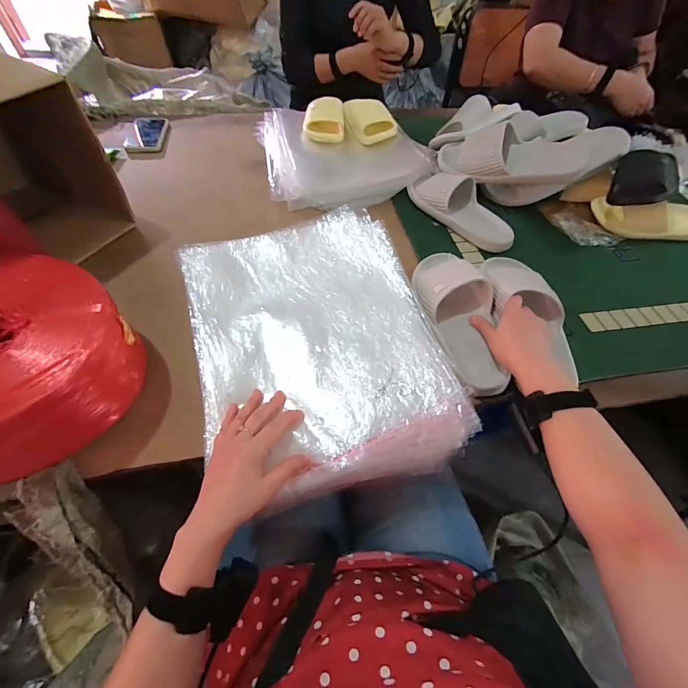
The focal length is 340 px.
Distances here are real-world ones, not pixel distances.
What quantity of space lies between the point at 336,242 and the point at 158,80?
1289 millimetres

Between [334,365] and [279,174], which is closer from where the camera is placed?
[334,365]

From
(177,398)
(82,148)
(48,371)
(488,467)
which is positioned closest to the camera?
(48,371)

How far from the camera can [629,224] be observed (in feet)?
2.545

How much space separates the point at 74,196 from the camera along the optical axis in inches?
25.36

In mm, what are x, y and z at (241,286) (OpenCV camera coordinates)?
(-161, -90, 539)

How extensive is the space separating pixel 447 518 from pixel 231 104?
1.280 meters

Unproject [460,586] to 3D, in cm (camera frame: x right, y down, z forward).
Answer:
(15.4, 32.1, 45.6)

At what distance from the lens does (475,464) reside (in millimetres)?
1107

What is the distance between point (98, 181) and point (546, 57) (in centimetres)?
130.5

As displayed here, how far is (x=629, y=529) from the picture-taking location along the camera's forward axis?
317mm

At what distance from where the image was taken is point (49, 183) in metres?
0.646

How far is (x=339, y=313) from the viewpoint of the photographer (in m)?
0.530

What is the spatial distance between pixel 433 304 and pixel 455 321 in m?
0.047

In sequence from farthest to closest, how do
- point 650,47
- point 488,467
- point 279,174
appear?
point 650,47
point 488,467
point 279,174

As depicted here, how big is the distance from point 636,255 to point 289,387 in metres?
0.787

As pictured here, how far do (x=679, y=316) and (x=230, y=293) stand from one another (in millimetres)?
819

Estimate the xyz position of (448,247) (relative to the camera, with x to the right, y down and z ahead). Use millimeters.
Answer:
(210, -194, 696)

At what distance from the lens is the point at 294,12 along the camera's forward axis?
1.015m

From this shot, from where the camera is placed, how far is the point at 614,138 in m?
0.753

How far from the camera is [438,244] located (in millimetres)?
704

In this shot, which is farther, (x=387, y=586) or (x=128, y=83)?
(x=128, y=83)

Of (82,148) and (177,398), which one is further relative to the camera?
(82,148)
